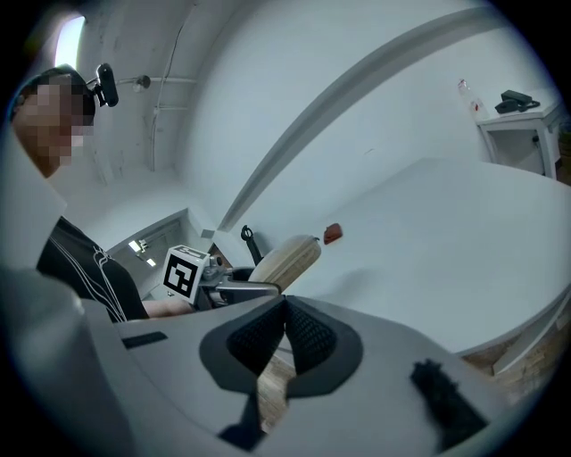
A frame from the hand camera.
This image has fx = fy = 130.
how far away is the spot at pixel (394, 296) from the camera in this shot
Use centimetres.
17.2 cm
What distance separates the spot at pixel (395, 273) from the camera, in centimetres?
20.9 cm
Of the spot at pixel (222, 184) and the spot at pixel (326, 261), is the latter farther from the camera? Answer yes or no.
no
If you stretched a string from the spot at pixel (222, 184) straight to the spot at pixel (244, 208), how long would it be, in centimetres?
39.2 cm
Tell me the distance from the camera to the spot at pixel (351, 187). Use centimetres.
94.8 cm
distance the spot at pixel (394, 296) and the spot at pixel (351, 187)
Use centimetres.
93.4 cm
